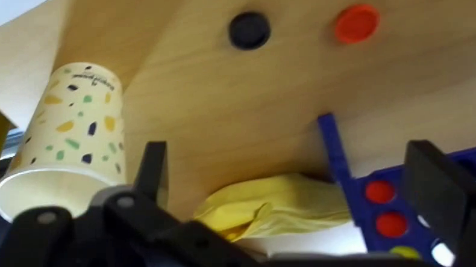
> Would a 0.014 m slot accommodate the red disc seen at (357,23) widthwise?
no
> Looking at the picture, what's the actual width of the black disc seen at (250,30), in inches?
About 1.2 in, judging by the image.
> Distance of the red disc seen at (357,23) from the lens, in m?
About 0.327 m.
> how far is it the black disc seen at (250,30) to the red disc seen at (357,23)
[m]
approx 0.079 m
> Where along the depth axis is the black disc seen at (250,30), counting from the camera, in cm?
Close to 32.5 cm.
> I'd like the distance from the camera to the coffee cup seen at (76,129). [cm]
Close to 29.6 cm.
